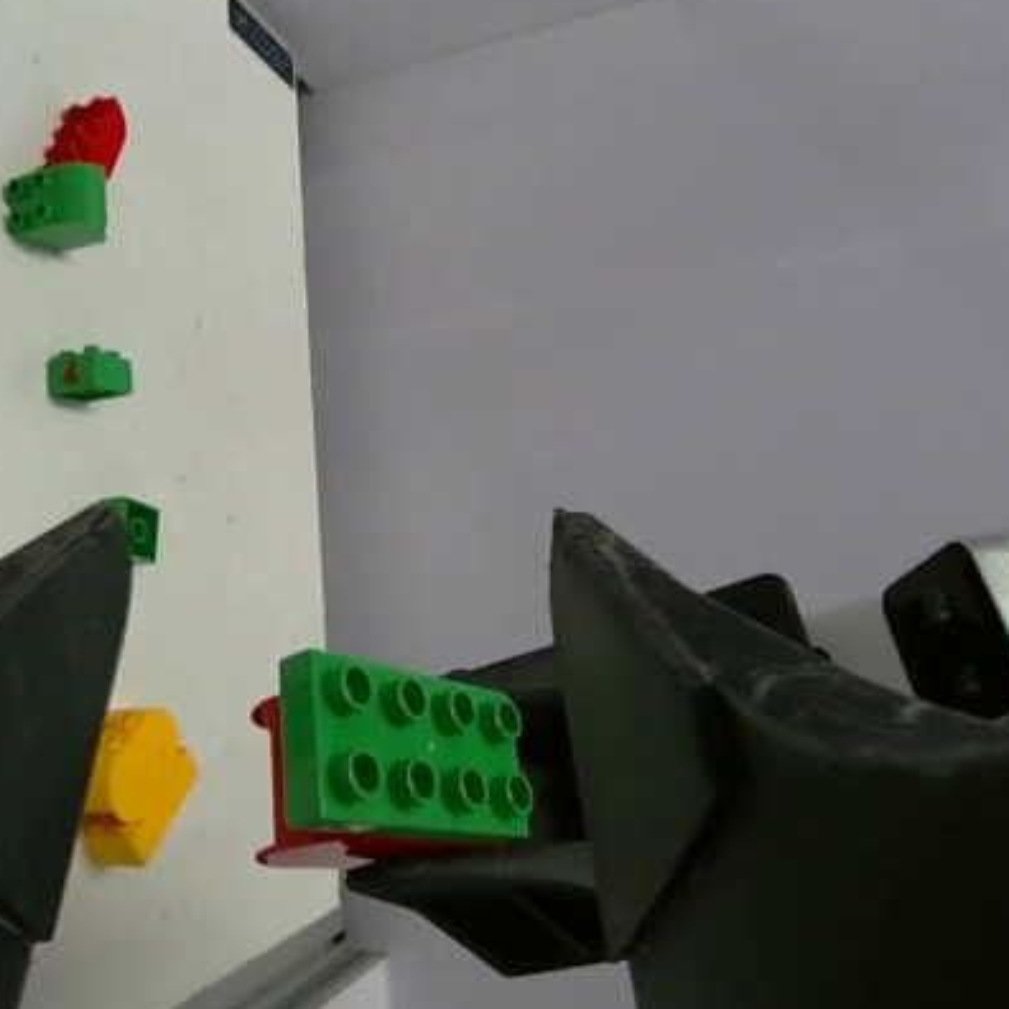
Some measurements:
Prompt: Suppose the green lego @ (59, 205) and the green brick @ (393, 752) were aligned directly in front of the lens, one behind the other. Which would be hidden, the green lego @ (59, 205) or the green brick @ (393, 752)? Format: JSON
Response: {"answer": "the green lego"}

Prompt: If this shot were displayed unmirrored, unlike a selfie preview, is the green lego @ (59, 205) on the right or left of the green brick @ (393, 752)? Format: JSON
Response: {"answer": "left"}

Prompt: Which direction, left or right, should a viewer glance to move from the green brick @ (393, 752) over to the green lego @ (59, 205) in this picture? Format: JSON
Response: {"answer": "left"}

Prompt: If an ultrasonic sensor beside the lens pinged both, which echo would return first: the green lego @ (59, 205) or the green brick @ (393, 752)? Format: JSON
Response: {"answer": "the green brick"}

